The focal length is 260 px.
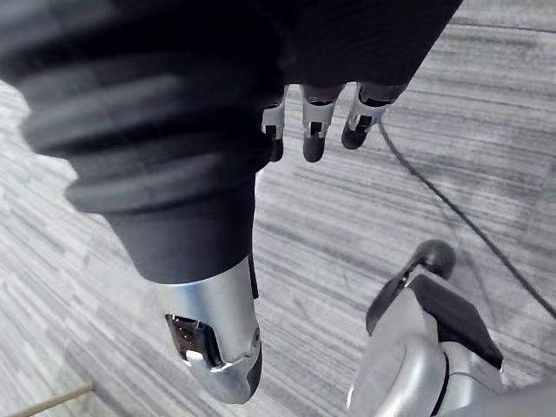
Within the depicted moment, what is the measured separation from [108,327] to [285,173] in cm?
72.5

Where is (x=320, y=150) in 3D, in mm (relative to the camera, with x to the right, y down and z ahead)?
(35, -51, 191)

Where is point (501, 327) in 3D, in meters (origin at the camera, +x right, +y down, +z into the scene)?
(0.355, 0.165, 0.401)

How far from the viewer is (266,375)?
22.04 inches

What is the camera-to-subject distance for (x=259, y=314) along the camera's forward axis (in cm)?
57.6

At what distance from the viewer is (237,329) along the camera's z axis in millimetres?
77

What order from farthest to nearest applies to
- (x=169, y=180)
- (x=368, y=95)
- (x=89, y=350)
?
(x=89, y=350) → (x=368, y=95) → (x=169, y=180)

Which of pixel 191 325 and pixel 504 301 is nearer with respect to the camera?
pixel 191 325

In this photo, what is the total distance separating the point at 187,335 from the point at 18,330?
1433 mm

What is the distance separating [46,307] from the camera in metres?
0.954

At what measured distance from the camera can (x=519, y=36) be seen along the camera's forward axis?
40.9cm

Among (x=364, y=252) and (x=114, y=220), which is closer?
(x=114, y=220)

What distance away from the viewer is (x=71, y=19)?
0.041 meters

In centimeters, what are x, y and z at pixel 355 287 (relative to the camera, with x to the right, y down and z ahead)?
(15.8, 12.8, 49.3)

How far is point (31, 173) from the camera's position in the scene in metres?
1.090

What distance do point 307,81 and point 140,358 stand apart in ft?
2.845

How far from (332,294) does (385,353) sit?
386 mm

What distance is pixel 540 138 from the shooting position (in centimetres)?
39.7

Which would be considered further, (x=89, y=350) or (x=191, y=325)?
(x=89, y=350)

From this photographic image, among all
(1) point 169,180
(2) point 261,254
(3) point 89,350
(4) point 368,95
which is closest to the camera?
(1) point 169,180

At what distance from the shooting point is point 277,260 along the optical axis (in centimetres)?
56.7

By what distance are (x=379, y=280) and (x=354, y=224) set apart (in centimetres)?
11.1

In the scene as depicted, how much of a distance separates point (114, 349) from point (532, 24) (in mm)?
1199
